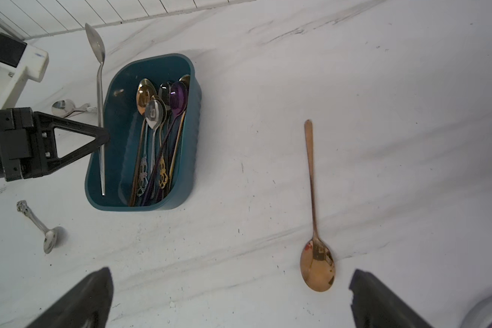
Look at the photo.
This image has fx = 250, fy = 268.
[request] If the gripper closed right now aiming at the handle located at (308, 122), on which side of the gripper, from the camera's view, would the handle be left behind, right or left?
[reply] right
[request] Seen from the wrist camera, if a straight sideways move brings the gripper against the handle, which side of the handle, right or left, gets touched?
[reply] left
